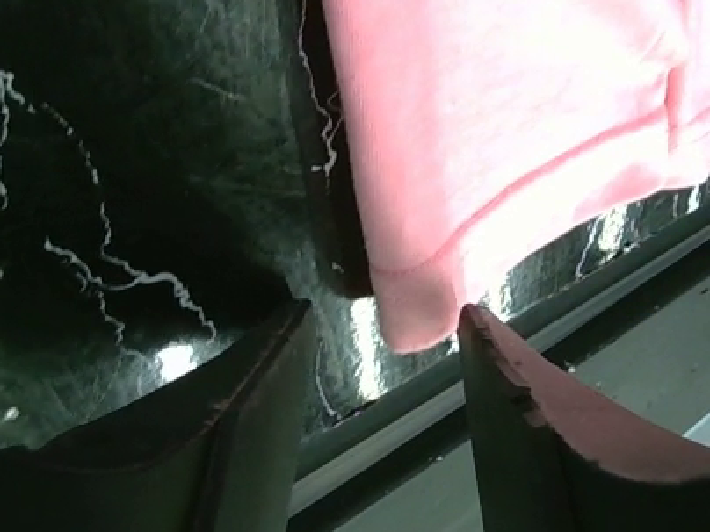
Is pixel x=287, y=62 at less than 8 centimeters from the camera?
nope

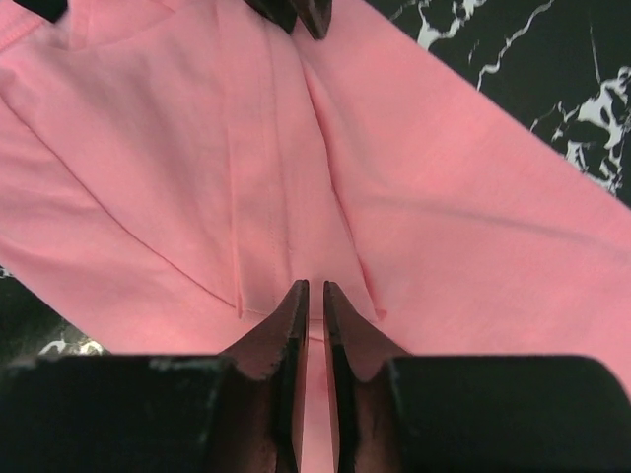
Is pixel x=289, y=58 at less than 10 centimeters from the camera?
nope

